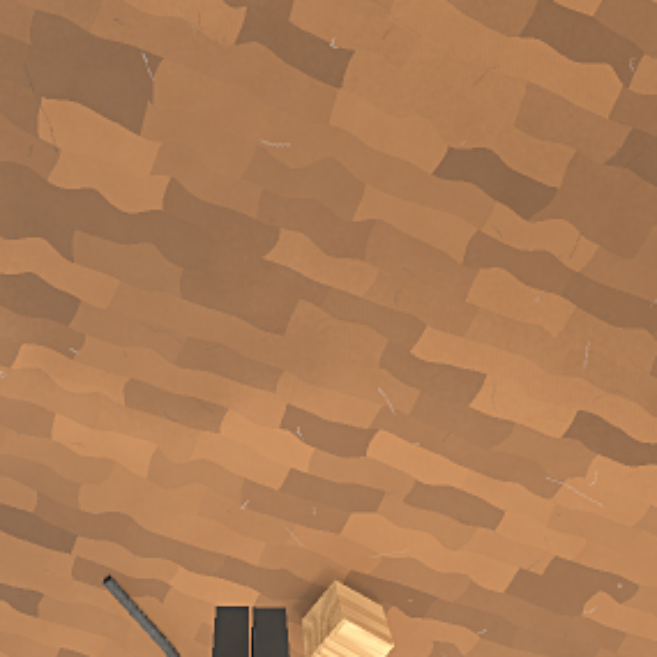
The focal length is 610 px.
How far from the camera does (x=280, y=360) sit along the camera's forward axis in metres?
0.243

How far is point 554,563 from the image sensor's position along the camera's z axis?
28.7cm

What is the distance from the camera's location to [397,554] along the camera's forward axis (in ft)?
0.903

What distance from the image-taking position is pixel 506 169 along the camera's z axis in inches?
9.27

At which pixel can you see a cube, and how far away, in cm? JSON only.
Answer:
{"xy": [346, 635], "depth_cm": 25.1}

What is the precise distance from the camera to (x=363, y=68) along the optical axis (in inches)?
8.61

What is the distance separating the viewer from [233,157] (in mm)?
220

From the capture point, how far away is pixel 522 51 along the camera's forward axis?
225 mm

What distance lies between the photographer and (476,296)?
24.7cm
